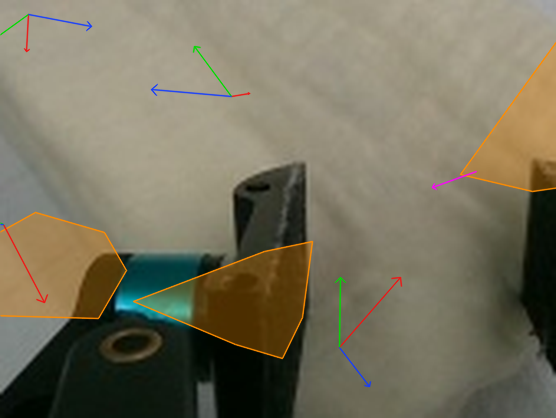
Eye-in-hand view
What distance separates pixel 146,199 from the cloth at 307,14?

4.7 centimeters

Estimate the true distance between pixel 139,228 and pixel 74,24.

5.5 centimeters

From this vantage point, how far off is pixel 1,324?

12.4 centimeters

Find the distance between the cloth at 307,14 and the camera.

13.2 centimeters

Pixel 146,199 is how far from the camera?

11.3 centimeters

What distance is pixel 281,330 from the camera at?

7.5 centimeters

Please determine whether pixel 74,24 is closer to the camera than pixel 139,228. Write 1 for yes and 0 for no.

0

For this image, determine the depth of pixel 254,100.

12.4 centimeters

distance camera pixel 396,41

12.3 centimeters

